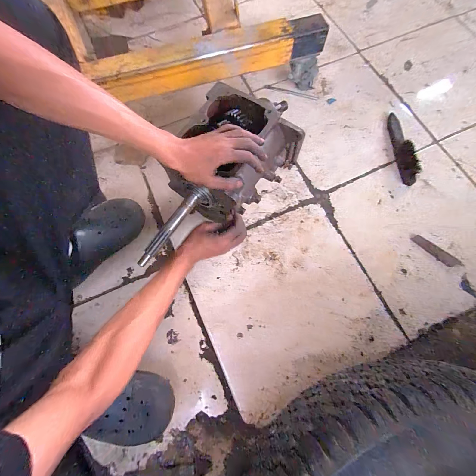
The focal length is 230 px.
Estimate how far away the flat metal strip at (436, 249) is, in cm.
57.6
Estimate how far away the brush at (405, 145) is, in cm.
64.9
